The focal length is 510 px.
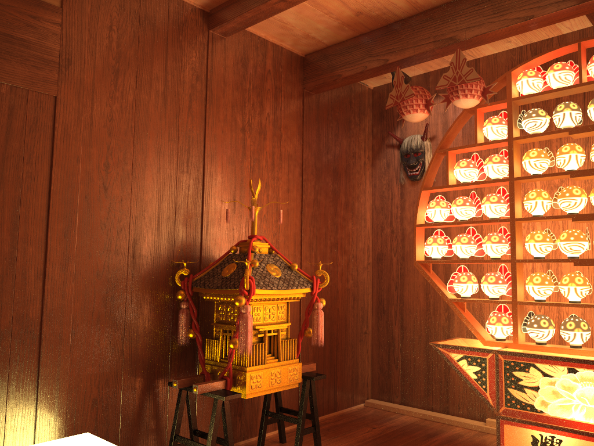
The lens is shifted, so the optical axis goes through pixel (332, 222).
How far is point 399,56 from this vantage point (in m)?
3.09

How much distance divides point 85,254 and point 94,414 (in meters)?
0.75

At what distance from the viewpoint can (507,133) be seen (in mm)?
2807

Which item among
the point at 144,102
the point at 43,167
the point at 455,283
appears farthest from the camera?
the point at 455,283

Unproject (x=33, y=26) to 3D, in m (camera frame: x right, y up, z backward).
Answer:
(-1.32, 0.87, -2.27)

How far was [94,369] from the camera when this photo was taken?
239cm

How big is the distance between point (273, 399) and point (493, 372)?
1.39 m

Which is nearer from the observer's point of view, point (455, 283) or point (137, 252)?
point (137, 252)

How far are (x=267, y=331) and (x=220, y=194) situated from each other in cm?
87

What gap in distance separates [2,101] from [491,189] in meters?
2.83

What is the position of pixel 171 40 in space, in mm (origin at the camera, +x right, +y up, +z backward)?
(-883, 1001, -2813)

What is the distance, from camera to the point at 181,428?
2.72 meters

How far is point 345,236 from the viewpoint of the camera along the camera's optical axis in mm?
3866

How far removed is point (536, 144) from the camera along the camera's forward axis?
3326mm

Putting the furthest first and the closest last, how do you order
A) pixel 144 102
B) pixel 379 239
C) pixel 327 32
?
pixel 379 239
pixel 327 32
pixel 144 102

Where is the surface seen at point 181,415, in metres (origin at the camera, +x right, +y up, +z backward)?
(-0.75, -0.95, -2.52)

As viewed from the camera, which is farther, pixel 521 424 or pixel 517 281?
pixel 517 281

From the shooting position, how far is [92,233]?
95.4 inches

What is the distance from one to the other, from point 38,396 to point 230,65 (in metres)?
2.03

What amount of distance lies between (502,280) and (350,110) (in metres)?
1.87

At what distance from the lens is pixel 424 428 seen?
11.0ft

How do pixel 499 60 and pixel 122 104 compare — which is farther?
pixel 499 60

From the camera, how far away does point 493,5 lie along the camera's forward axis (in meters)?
2.72
